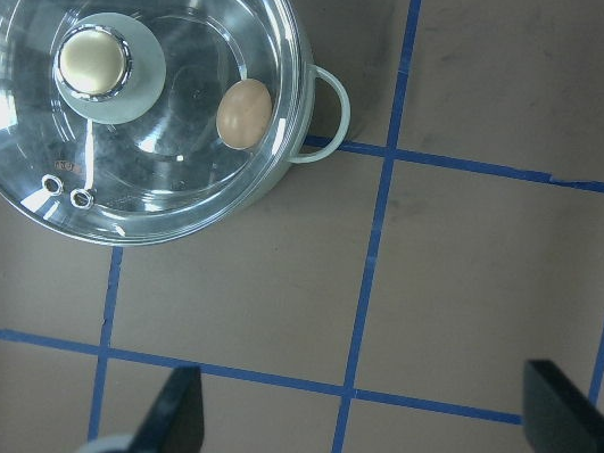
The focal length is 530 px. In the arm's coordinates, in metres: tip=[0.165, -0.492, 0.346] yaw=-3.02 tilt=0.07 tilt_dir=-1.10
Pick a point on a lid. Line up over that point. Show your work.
Lid: at (109, 25)
Going straight down, the gripper lands at: (342, 232)
Gap right in the image ≈ -0.139 m
Gap up in the image ≈ 0.149 m
Image right, in the arm's axes = (cos(yaw), sin(yaw)) = (cos(-3.02), sin(-3.02)) = (-0.993, -0.121)
Image up, in the arm's axes = (-sin(yaw), cos(yaw)) = (0.121, -0.993)
Move = gap right × image right + gap up × image up = -0.139 × (-0.993, -0.121) + 0.149 × (0.121, -0.993) = (0.156, -0.131) m
Target = tip + move = (0.165, -0.492) + (0.156, -0.131) = (0.321, -0.623) m
Distance to move = √(0.156² + (-0.131)²) = 0.204 m
Lined up to begin with (within 0.02 m)? 0.204 ≥ 0.02, so no
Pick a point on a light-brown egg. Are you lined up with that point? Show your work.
Light-brown egg: at (246, 108)
Going straight down, the gripper lands at: (342, 232)
Gap right in the image ≈ -0.076 m
Gap up in the image ≈ 0.110 m
Image right, in the arm's axes = (cos(yaw), sin(yaw)) = (cos(-3.02), sin(-3.02)) = (-0.993, -0.121)
Image up, in the arm's axes = (-sin(yaw), cos(yaw)) = (0.121, -0.993)
Move = gap right × image right + gap up × image up = -0.076 × (-0.993, -0.121) + 0.110 × (0.121, -0.993) = (0.089, -0.100) m
Target = tip + move = (0.165, -0.492) + (0.089, -0.100) = (0.254, -0.592) m
Distance to move = √(0.089² + (-0.100)²) = 0.134 m
Lined up (within 0.02 m)? 0.134 ≥ 0.02, so no
